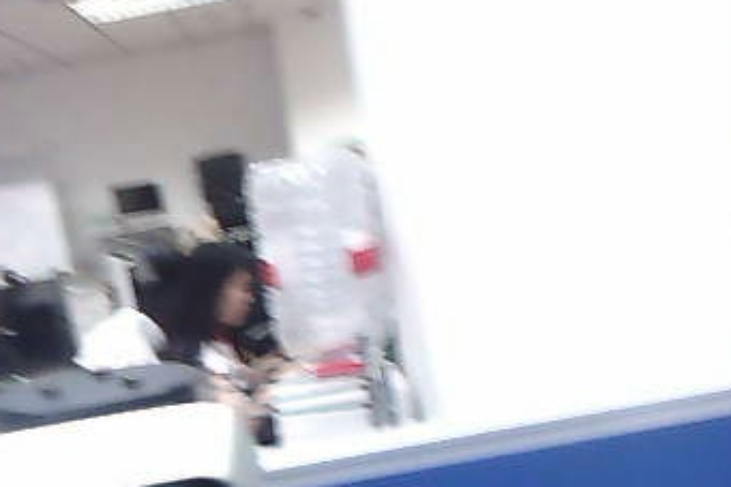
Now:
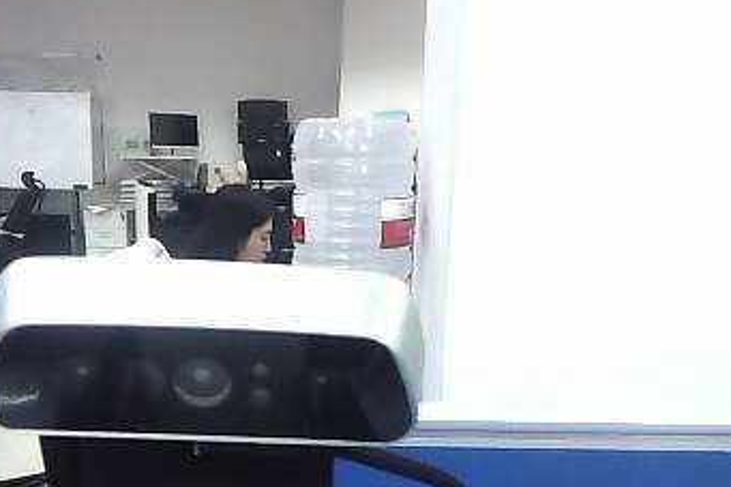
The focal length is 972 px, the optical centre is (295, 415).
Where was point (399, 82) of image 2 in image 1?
[346, 110]
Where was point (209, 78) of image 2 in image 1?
[160, 142]
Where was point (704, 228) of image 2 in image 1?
[660, 197]
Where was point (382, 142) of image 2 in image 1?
[334, 178]
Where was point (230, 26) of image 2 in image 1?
[171, 89]
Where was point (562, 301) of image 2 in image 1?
[538, 293]
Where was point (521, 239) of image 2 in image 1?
[486, 242]
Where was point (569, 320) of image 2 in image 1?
[548, 311]
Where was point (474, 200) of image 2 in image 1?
[433, 214]
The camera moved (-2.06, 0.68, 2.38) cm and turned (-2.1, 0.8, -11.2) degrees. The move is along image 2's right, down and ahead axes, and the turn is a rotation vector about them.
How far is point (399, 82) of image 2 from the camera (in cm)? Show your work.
Same point in image 1: (346, 110)
Lens distortion: small
Corrected for the turn = (346, 110) rotated by (2.1, -0.8, 11.2) degrees = (395, 86)
Parallax in x = 395 - 399 = -4 px, too small to triangulate
Depth by eye ≈ 528.2 cm
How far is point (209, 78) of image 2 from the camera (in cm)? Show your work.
Same point in image 1: (160, 142)
Lens distortion: small
Corrected for the turn = (160, 142) rotated by (2.1, -0.8, 11.2) degrees = (204, 80)
Parallax in x = 204 - 209 = -5 px, too small to triangulate
Depth by eye ≈ 532.2 cm
